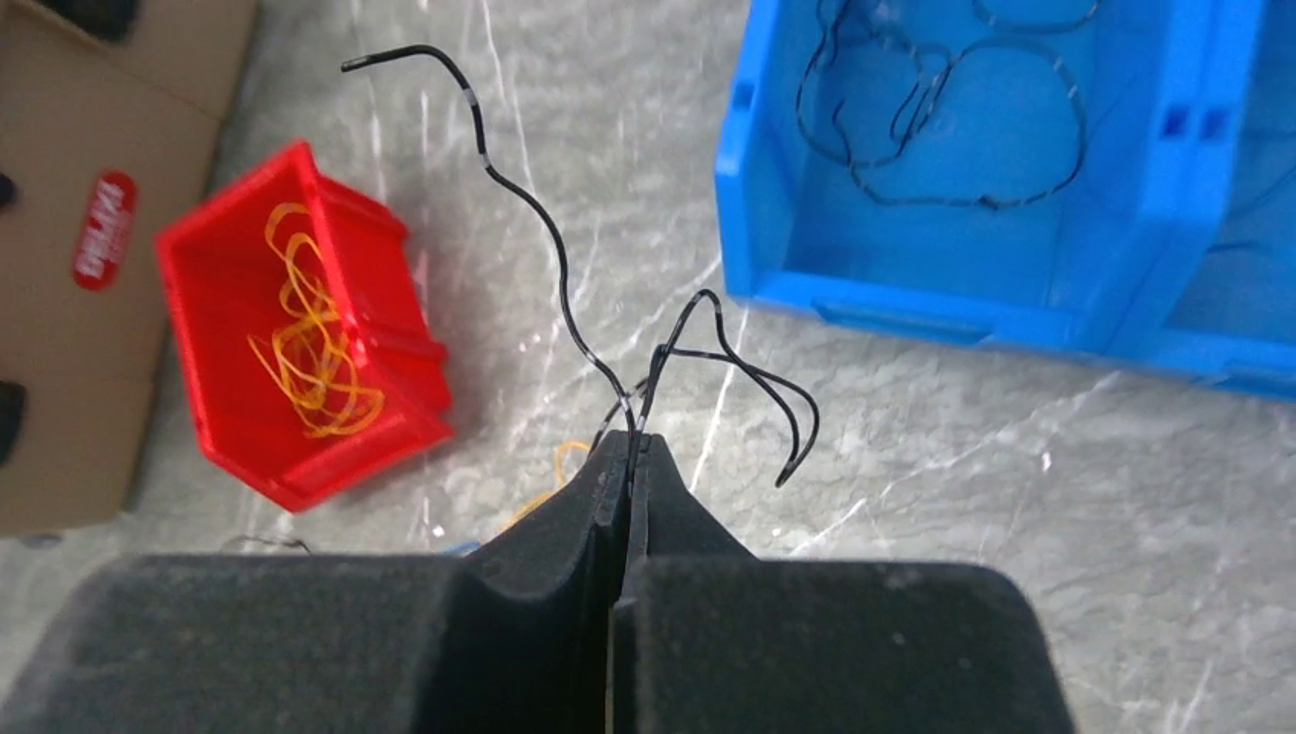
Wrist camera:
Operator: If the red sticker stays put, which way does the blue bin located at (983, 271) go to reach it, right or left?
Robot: left
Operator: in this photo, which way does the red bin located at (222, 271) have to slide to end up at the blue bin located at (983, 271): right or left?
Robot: right
